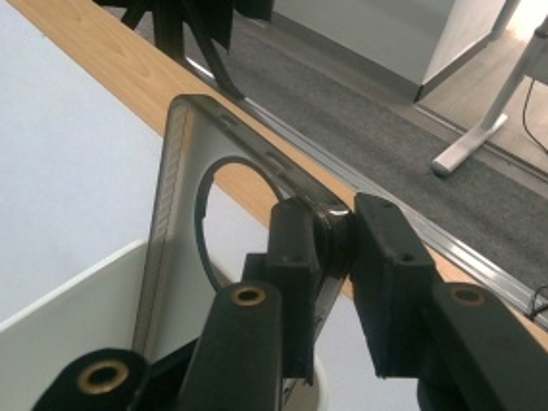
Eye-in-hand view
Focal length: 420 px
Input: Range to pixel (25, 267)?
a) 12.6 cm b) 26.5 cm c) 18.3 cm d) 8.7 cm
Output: b
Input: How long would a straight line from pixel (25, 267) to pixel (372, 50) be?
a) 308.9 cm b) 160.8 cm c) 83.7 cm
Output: b
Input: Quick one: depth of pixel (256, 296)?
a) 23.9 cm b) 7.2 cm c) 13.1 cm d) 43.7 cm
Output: b
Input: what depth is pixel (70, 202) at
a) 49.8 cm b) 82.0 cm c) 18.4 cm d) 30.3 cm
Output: d
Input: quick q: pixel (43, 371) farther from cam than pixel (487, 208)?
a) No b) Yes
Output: a
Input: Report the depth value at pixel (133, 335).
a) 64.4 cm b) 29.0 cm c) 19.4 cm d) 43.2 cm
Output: c
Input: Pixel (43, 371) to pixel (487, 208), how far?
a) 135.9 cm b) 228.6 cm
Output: a
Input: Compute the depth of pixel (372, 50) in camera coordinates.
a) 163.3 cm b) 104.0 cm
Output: a
